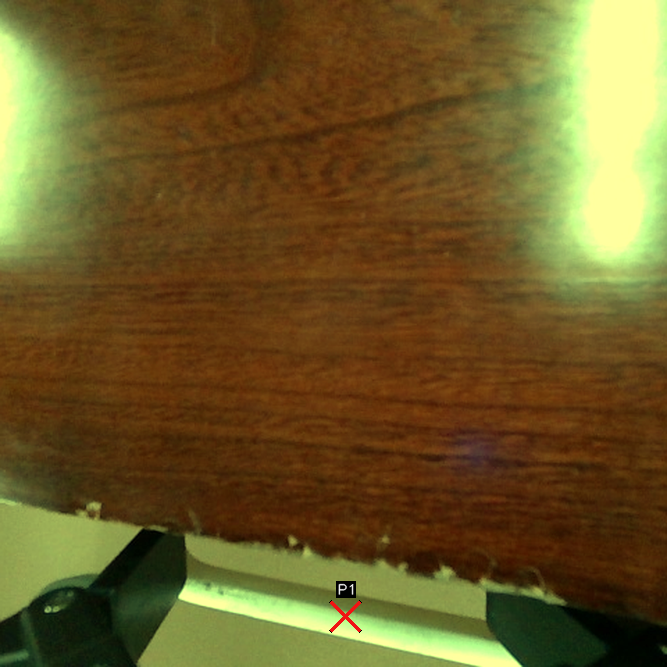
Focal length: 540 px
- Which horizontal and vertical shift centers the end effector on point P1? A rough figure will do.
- 0cm right, 2cm down.
